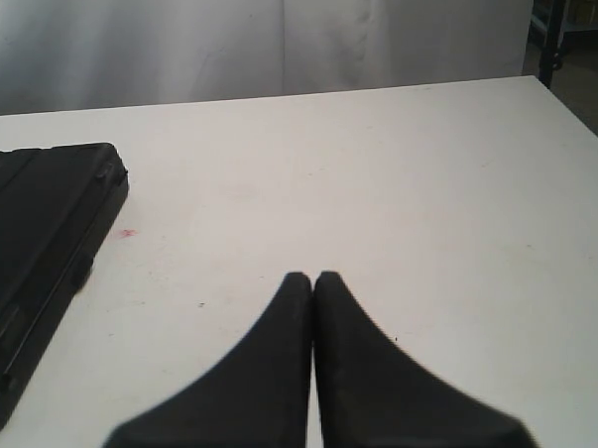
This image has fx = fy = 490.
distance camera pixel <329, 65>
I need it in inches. 31.0 in.
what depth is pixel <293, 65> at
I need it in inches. 31.1 in.
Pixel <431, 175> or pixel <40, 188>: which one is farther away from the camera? Pixel <431, 175>.
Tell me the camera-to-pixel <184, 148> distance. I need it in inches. 22.5 in.
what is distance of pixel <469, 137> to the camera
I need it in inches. 21.2 in.
